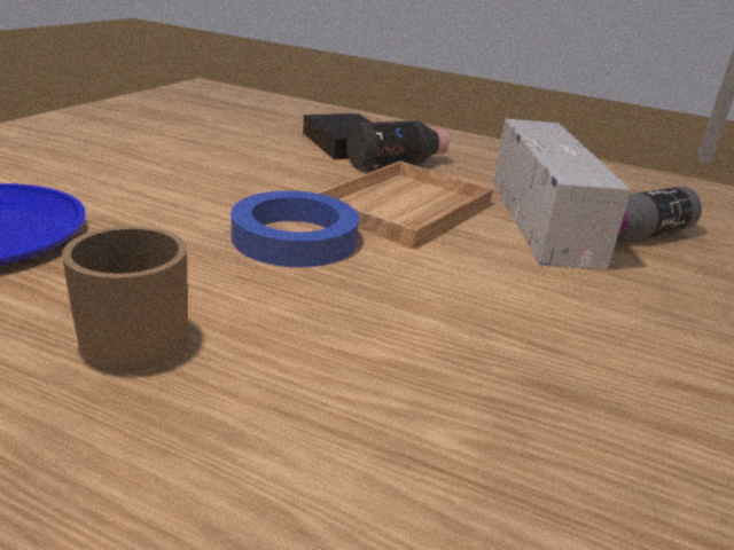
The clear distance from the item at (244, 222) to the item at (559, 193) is 6.3 in.
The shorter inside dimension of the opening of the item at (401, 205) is 4.4 in.
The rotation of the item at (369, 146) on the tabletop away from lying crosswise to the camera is 25 deg.
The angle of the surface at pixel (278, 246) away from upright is 0 deg.
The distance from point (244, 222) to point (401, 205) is 7.4 in.
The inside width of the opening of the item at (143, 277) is 2.4 in.
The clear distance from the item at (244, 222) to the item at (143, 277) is 4.1 in.
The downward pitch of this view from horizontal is 28 deg.
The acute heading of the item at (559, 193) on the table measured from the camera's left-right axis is 89 deg.
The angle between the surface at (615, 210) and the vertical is 0 deg.
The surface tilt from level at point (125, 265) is 89 deg.
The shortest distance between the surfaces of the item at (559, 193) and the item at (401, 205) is 0.7 in.
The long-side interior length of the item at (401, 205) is 5.9 in.
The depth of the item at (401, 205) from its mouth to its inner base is 0.6 in.
